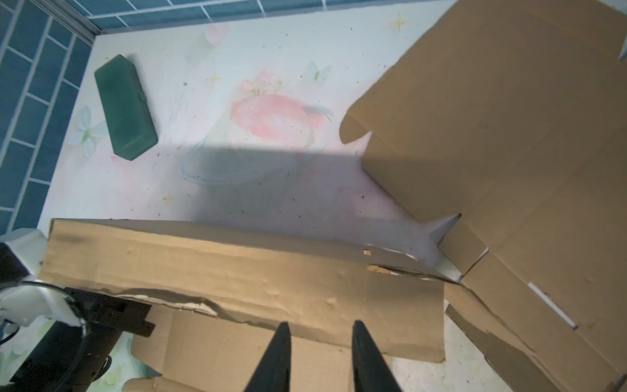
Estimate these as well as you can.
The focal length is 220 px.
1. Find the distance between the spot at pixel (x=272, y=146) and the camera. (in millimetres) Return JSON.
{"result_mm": 371}
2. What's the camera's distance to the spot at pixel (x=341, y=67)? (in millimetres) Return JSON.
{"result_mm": 375}
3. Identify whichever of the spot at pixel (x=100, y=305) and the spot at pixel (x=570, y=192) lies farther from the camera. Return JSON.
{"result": "spot at pixel (x=570, y=192)"}
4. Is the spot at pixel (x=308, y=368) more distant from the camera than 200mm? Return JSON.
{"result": true}
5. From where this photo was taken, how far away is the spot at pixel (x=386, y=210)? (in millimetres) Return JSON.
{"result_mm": 309}
